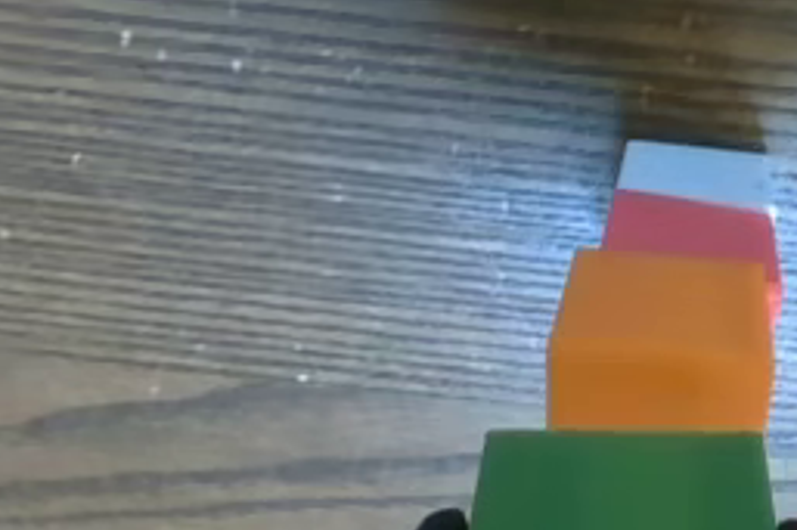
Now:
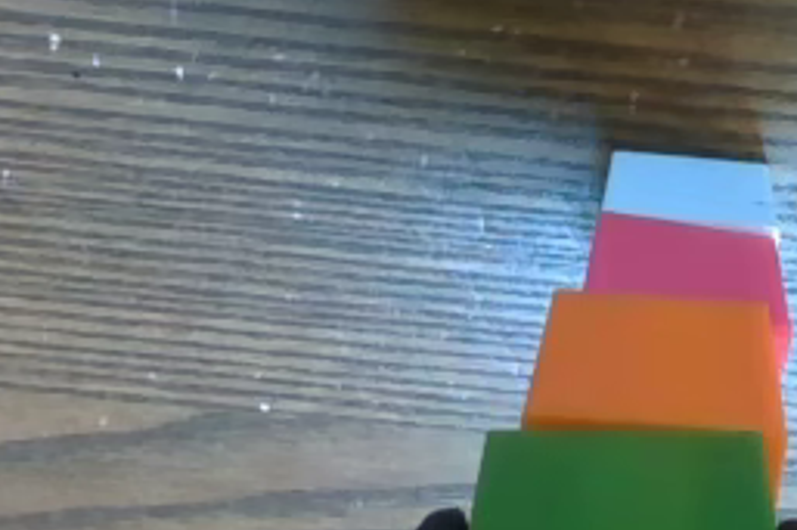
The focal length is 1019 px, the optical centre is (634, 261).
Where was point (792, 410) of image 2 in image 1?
[789, 385]
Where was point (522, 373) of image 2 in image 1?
[540, 347]
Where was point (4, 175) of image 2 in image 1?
[74, 159]
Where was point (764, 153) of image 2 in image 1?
[763, 143]
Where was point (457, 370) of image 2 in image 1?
[480, 344]
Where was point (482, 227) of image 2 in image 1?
[506, 210]
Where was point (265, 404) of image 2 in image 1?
[303, 375]
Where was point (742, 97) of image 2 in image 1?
[743, 92]
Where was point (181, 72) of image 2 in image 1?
[237, 66]
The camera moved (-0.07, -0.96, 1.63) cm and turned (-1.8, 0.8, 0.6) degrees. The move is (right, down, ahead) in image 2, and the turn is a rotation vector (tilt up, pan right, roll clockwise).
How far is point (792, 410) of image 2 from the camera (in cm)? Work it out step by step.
Same point in image 1: (789, 385)
Lens distortion: small
Corrected for the turn = (789, 385) rotated by (1.8, -0.8, -0.6) degrees = (775, 351)
Parallax in y = 351 − 410 = -59 px
Pixels from centre = 351 − 261 = 90 px
Depth = (focal length × move down − pixels from centre × move ahead) / parallax = (1019 × (-0.96) − 90 × 1.63) / (-59) = (-978.24 − 146.7) / (-59) = -1124.94 / (-59) = 19.1 cm
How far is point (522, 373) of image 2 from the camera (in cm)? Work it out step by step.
Same point in image 1: (540, 347)
Lens distortion: small
Corrected for the turn = (540, 347) rotated by (1.8, -0.8, -0.6) degrees = (527, 316)
Parallax in y = 316 − 373 = -57 px
Pixels from centre = 316 − 261 = 55 px
Depth = (focal length × move down − pixels from centre × move ahead) / parallax = (1019 × (-0.96) − 55 × 1.63) / (-57) = (-978.24 − 89.65) / (-57) = -1067.89 / (-57) = 18.7 cm
